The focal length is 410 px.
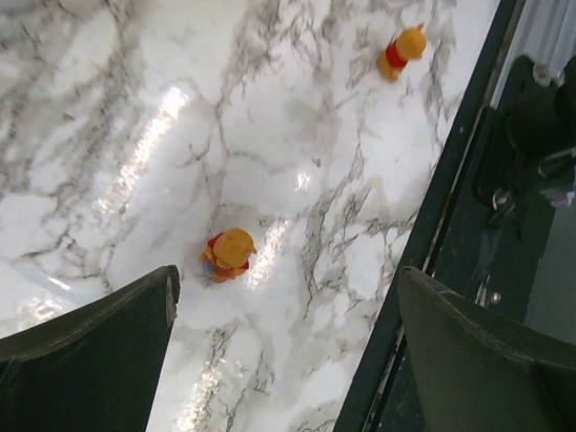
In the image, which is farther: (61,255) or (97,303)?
(61,255)

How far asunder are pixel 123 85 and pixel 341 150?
176mm

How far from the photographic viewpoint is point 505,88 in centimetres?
44.6

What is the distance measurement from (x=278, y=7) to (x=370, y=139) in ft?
0.45

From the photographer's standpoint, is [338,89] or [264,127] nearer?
[264,127]

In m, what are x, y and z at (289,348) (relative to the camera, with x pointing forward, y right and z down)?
(0.308, 0.001, 0.100)

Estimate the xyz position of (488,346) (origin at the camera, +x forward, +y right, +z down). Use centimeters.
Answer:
(7.6, 3.8, 2.5)

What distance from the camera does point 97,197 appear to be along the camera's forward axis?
276 millimetres

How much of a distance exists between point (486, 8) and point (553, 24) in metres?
0.12

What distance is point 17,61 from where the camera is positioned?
0.27 m

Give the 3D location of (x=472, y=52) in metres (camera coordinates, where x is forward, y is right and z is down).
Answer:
(0.444, 0.203, -0.180)

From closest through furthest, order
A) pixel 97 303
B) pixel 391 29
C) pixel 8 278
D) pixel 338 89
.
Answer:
pixel 97 303
pixel 8 278
pixel 338 89
pixel 391 29

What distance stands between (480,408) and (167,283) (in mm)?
101

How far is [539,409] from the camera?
58 mm

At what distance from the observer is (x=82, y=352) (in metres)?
0.09

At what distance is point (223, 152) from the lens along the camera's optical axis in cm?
31.4

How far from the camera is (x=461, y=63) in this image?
0.43 metres

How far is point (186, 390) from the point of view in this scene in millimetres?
276

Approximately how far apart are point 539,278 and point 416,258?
0.527ft

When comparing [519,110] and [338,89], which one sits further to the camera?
[519,110]

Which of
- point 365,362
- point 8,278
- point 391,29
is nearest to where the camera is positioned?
point 8,278

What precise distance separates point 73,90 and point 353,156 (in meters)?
0.22

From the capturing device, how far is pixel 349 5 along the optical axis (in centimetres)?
38.6
